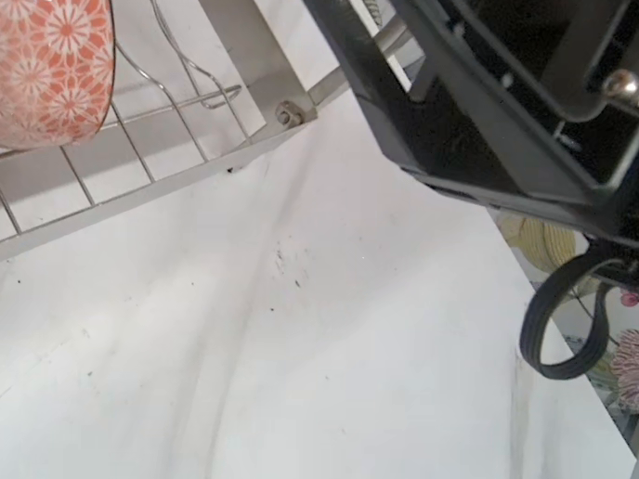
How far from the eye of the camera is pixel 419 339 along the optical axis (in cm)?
47.0

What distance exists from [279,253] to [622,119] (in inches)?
9.43

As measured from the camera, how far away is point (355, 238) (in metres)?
0.46

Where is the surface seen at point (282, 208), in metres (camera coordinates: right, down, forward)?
(-0.027, -0.019, 0.412)

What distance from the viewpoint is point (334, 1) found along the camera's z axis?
19.1cm

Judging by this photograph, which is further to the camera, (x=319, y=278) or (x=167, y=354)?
(x=319, y=278)

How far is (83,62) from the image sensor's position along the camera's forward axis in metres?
0.18

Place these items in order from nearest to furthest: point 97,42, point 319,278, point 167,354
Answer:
1. point 97,42
2. point 167,354
3. point 319,278

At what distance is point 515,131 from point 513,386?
392 mm

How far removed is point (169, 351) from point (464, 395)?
0.24m

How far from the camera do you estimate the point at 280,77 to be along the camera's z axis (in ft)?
1.16

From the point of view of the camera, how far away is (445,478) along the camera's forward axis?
1.428 feet

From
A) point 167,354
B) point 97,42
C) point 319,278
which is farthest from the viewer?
point 319,278

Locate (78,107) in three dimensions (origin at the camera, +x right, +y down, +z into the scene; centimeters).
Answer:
(-7.9, -4.1, 19.5)

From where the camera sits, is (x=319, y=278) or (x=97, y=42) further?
(x=319, y=278)

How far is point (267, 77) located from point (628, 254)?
0.19 m

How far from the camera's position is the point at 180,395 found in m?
0.30

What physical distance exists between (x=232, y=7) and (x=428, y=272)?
9.59 inches

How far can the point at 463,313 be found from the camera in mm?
524

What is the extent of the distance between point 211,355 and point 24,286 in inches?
4.22

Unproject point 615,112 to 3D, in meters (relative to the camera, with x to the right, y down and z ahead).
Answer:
(0.063, -0.028, 0.176)

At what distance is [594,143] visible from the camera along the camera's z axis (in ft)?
0.58
